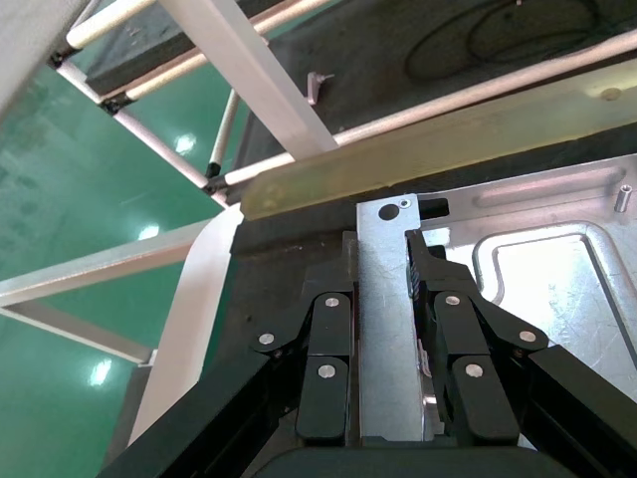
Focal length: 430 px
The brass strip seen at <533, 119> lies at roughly 0.217m from the camera.
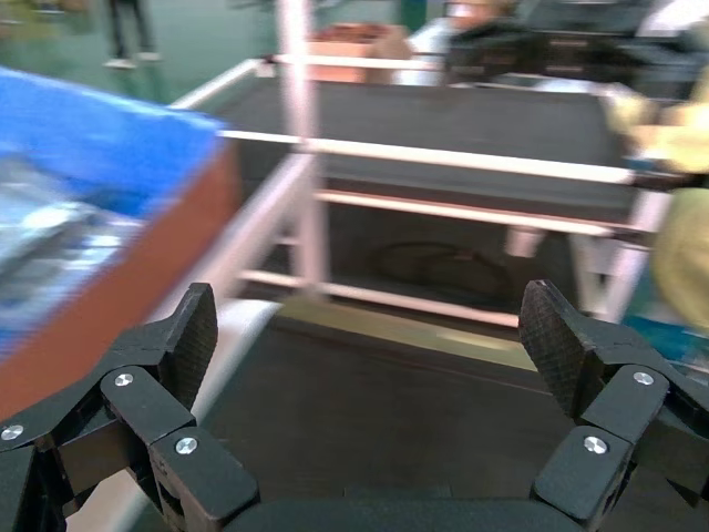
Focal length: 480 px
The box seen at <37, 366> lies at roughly 0.222m from the camera.
